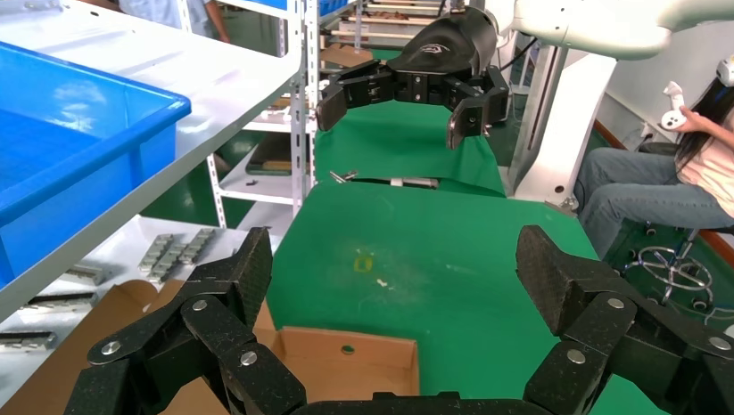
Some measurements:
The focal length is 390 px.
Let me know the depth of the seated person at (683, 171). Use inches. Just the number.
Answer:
61.4
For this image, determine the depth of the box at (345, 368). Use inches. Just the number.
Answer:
20.0
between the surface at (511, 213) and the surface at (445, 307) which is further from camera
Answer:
surface at (511, 213)
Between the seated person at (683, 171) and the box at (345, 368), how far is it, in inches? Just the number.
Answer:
67.6
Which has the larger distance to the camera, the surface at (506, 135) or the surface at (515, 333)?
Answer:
surface at (506, 135)
